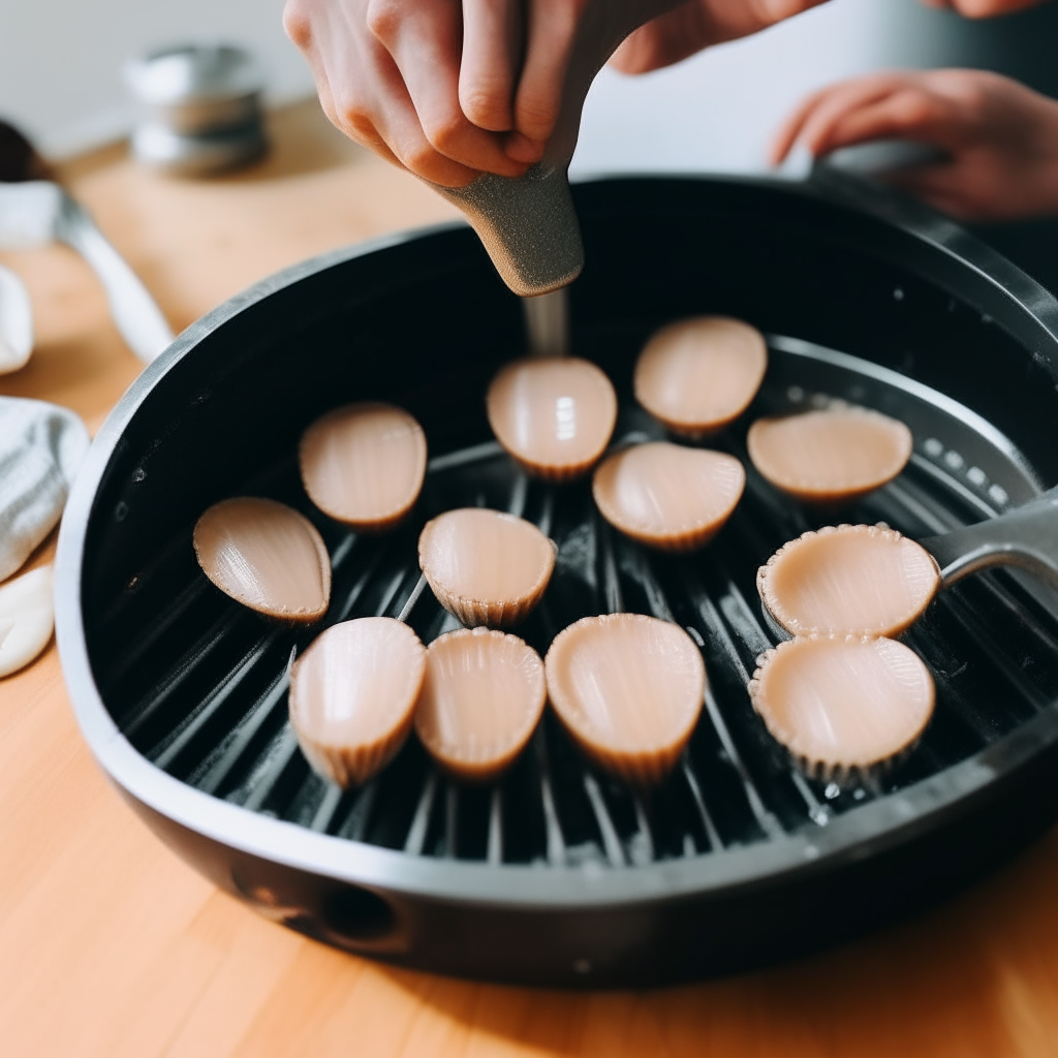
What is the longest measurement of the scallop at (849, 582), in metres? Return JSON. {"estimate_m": 0.047}
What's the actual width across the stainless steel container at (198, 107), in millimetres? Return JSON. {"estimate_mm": 65}
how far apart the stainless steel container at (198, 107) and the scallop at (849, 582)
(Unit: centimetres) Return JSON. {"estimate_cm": 36.2}
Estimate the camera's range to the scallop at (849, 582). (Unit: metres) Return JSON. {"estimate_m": 0.409}
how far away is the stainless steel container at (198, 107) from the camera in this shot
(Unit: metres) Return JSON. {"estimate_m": 0.637}
